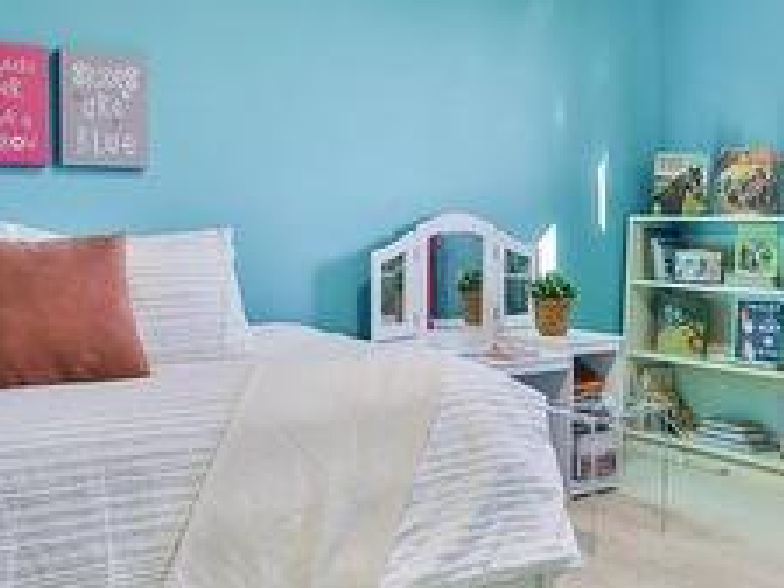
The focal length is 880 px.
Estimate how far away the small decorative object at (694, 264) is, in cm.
352.5
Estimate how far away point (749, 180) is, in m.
3.424
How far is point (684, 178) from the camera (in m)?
3.649
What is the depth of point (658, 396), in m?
3.676
